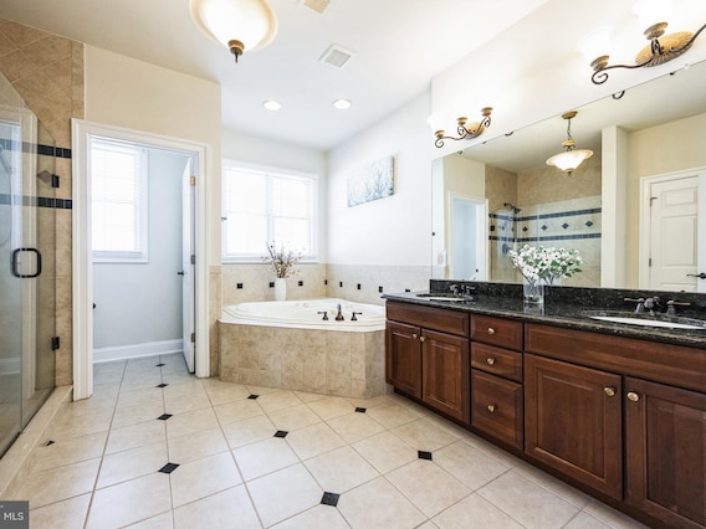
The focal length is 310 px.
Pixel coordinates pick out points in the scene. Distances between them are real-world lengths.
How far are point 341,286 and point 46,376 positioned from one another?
291 cm

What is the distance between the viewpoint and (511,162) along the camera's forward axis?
2.26 meters

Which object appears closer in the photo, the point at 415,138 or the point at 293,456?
the point at 293,456

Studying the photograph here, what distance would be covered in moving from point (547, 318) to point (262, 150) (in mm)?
3696

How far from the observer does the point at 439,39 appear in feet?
7.54

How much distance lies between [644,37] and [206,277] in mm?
3335

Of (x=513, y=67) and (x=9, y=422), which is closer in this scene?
(x=9, y=422)

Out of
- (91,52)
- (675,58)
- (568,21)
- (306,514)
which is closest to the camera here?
(306,514)

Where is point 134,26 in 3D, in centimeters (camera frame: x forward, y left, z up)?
(212, 157, 171)

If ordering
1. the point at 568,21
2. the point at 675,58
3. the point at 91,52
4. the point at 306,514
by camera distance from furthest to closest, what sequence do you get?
the point at 91,52
the point at 568,21
the point at 675,58
the point at 306,514

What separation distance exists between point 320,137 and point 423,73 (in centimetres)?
162

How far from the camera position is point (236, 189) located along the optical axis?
3.78 meters

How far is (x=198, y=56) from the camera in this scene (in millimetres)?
2444

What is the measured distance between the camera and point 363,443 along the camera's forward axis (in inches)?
72.5

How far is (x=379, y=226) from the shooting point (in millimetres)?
3506

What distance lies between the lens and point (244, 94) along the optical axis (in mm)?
2978

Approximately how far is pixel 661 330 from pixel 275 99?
3300 mm

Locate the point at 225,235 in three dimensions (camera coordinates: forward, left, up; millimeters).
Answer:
(3711, 1587, 362)

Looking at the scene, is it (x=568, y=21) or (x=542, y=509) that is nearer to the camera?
(x=542, y=509)

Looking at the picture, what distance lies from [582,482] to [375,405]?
1269 mm

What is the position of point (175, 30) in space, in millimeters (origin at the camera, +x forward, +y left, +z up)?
(2160, 1291, 1699)

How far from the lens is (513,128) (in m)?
2.22

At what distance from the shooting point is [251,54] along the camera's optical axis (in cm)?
240
